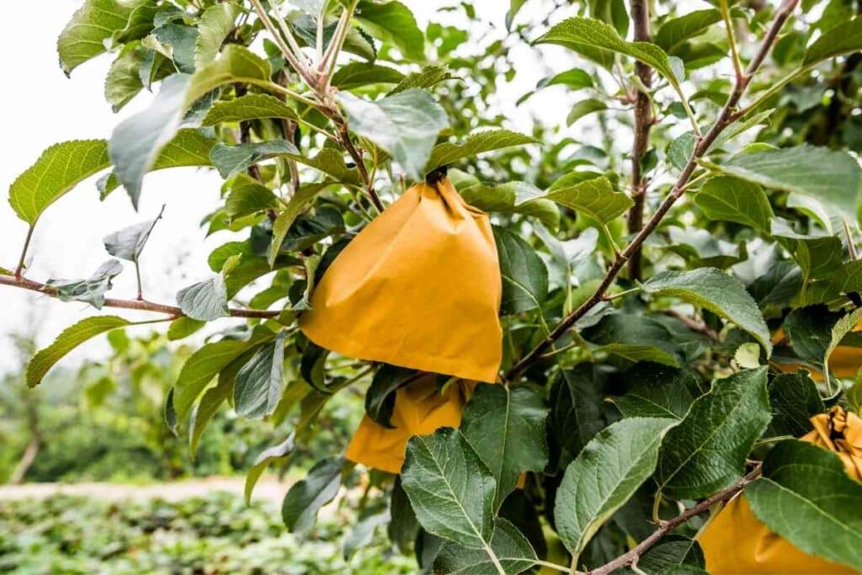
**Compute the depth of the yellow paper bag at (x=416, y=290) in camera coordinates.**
about 52.1 centimeters

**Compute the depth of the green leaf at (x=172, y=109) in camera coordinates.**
about 38.1 centimeters

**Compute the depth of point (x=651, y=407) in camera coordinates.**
about 55.1 centimeters

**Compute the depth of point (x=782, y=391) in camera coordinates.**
about 51.8 centimeters

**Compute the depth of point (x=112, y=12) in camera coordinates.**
about 61.3 centimeters

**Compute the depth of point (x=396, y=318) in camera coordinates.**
about 52.7 centimeters

